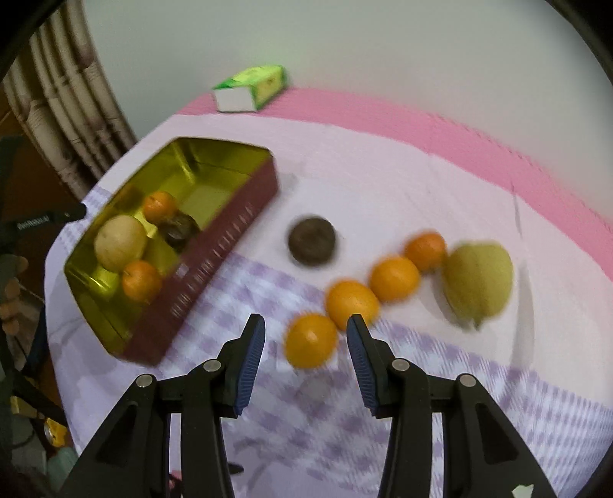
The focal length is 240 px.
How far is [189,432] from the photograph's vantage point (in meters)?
0.045

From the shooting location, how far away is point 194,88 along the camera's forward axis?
488 mm

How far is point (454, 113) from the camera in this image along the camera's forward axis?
301 millimetres

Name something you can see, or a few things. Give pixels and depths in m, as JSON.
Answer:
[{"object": "green pear", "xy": [479, 282], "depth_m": 0.130}, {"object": "pale pear", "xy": [120, 247], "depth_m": 0.186}, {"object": "dark brown fruit", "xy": [180, 228], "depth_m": 0.208}]

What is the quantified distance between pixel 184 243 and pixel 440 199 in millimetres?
279

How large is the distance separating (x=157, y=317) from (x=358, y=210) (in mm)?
205

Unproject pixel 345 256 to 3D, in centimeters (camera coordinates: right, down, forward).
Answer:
(3.6, -0.4, 20.4)

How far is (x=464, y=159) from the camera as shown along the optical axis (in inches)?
10.55

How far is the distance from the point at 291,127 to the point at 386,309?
0.294 metres

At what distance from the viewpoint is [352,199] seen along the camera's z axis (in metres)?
0.236

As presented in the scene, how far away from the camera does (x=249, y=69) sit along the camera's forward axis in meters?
0.366

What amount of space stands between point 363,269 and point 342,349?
70 millimetres

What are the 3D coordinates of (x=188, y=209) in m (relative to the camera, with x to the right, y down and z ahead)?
(-0.136, -0.060, 0.249)

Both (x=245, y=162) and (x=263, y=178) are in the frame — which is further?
(x=245, y=162)

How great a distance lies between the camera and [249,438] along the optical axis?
13.5cm

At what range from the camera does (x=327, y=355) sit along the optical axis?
0.148m

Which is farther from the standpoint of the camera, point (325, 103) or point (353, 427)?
point (325, 103)

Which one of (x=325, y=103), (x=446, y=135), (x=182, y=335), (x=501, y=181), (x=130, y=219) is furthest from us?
(x=325, y=103)
